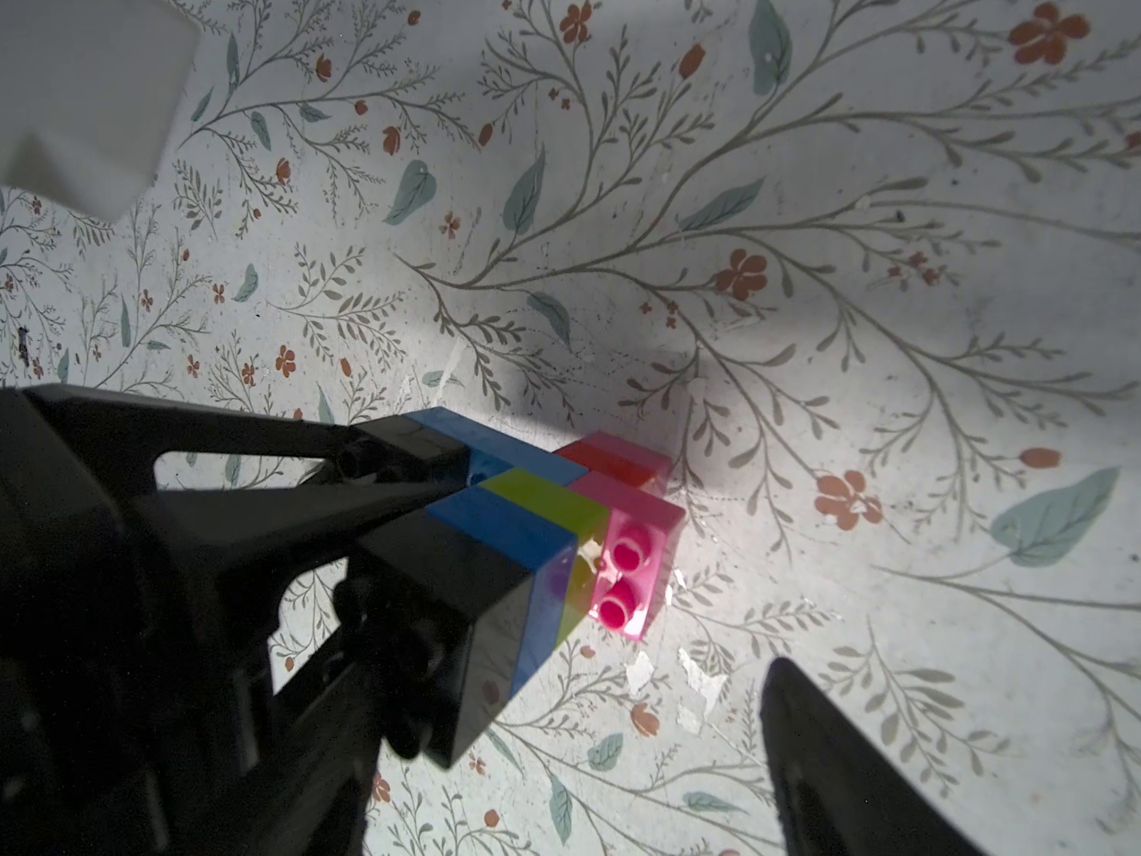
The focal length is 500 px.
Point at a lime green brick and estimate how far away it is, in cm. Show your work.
Location: (549, 501)
Opposite edges: (502, 473), (605, 533)
Size in pixels = sqrt((605 - 502)^2 + (533 - 473)^2) = 119 px
Physical size ≈ 3.1 cm
Depth = focal length * physical size / size in pixels = 500 * 3.1 / 119 = 13.0 cm
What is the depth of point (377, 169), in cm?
23.4
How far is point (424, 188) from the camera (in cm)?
22.3
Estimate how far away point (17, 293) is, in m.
0.42
